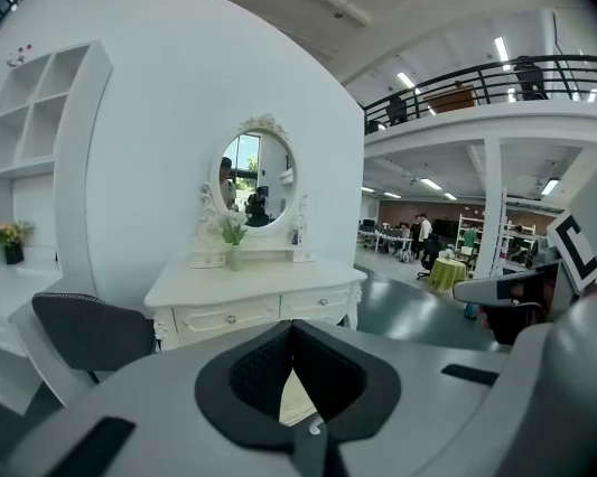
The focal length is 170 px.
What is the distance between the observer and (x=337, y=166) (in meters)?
1.167

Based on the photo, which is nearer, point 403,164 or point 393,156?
point 393,156

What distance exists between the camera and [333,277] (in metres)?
0.803

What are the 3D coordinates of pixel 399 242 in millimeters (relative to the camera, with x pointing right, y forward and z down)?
(3433, 5362, 127)

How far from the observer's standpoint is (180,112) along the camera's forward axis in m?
0.630

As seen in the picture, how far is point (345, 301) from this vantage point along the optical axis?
803mm

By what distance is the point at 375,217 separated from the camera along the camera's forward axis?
5.929m

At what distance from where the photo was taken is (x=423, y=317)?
1.817 metres

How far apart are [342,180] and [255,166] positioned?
64.6 cm

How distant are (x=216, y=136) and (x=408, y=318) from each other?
2.567m

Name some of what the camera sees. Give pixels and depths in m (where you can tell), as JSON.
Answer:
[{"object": "glossy floor", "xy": [409, 304], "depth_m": 2.152}, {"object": "curved white partition", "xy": [149, 157], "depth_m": 0.607}, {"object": "dressing table", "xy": [255, 293], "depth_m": 0.575}, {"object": "railed mezzanine", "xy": [507, 78]}, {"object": "oval mirror", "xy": [258, 185]}]

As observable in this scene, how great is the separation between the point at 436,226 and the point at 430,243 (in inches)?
91.12

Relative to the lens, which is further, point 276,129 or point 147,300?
point 276,129

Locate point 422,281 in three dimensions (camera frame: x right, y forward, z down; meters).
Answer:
(2.724, 3.224, 0.928)

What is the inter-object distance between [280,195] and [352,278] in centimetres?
62.4

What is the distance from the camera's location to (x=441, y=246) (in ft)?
11.234

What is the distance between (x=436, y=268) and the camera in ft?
9.345

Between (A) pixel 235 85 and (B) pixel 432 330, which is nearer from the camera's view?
(A) pixel 235 85
